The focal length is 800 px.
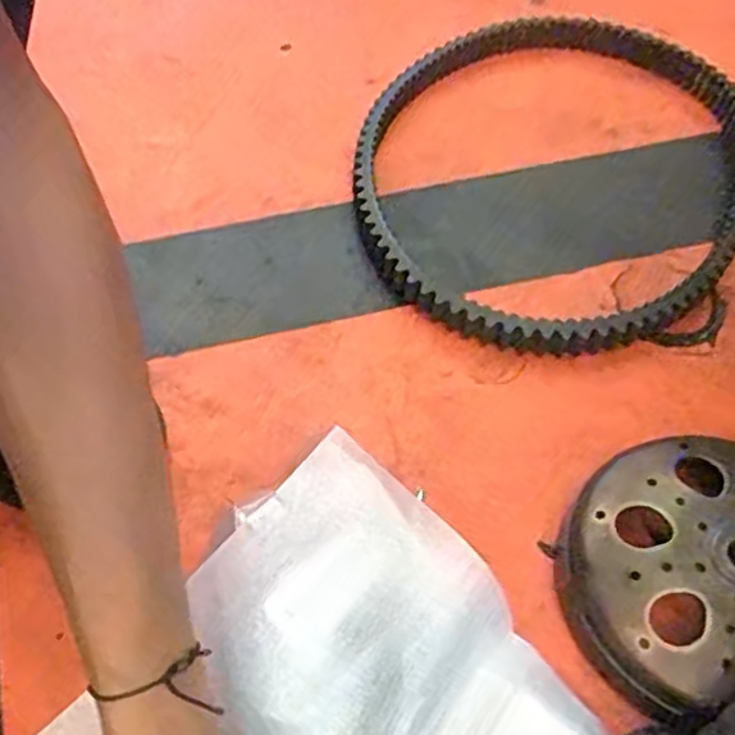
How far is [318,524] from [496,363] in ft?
0.639

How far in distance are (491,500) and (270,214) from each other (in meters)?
0.276

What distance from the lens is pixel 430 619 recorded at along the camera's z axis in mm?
389

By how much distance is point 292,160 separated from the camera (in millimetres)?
626

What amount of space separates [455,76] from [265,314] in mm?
261

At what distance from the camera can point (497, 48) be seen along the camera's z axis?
71.4 cm

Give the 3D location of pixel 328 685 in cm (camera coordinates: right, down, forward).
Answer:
(-1.9, 15.4, 38.3)

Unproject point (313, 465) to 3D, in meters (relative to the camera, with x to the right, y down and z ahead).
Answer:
(-0.029, 0.051, 0.414)

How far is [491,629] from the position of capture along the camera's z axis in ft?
1.290

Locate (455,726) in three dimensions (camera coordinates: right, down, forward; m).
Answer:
(0.040, 0.169, 0.378)

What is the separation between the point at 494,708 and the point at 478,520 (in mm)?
120

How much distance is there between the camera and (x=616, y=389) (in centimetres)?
53.1

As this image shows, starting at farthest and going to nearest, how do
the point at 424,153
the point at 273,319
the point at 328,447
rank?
the point at 424,153 → the point at 273,319 → the point at 328,447

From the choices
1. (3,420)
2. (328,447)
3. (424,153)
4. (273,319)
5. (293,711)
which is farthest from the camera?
(424,153)

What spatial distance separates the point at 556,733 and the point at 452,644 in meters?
0.064

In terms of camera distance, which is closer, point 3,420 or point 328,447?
point 3,420

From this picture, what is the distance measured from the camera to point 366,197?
573 millimetres

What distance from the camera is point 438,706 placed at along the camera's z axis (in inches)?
14.93

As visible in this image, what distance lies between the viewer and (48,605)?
0.429 metres

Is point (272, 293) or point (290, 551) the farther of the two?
point (272, 293)

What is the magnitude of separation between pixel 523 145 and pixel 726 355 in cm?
22.3

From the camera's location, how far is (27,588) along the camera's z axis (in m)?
0.432

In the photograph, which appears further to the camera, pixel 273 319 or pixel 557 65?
pixel 557 65
